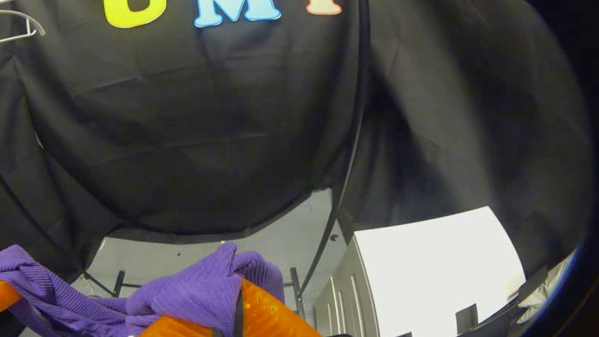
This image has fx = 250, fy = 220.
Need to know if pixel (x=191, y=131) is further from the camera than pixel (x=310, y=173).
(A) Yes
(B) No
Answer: (B)
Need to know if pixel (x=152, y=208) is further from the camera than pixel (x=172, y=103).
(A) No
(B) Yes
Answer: (B)
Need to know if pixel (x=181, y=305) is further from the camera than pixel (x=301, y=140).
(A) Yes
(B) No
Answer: (B)
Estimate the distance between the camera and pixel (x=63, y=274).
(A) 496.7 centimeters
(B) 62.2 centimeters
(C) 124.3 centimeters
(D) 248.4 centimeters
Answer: (B)
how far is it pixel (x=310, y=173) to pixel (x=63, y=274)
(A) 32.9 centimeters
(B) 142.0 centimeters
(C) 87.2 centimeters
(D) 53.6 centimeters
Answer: (B)
